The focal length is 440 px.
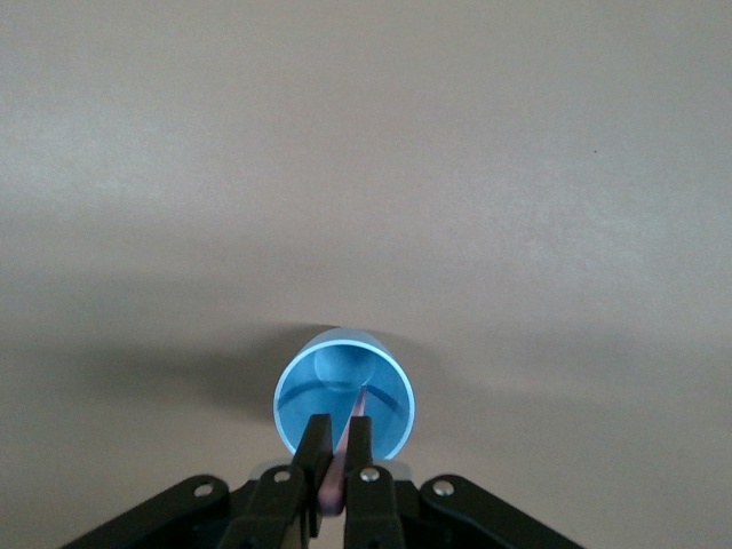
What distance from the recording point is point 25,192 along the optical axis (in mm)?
321

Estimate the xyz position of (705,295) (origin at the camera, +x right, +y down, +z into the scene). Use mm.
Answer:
(272, 16, 355)

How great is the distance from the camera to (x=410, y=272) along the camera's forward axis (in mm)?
342

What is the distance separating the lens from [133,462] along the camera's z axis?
13.37 inches

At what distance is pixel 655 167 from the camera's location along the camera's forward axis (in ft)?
1.13

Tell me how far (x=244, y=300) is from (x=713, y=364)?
1.251ft

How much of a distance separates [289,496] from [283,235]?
245 millimetres

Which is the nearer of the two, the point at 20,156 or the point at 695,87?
the point at 20,156

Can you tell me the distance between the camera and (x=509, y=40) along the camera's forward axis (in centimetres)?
33.3

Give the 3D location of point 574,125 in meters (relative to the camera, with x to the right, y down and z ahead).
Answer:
(0.159, -0.117, 0.340)

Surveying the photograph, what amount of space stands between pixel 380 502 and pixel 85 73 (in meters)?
0.36

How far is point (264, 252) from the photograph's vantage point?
333mm

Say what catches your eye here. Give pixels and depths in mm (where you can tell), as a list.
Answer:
- chopstick (341, 463)
- blue cup (344, 395): 310 mm

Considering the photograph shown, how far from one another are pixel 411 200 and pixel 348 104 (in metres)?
0.09

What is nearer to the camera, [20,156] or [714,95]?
[20,156]

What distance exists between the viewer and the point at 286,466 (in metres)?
0.12

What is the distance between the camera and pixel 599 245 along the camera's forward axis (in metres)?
0.35
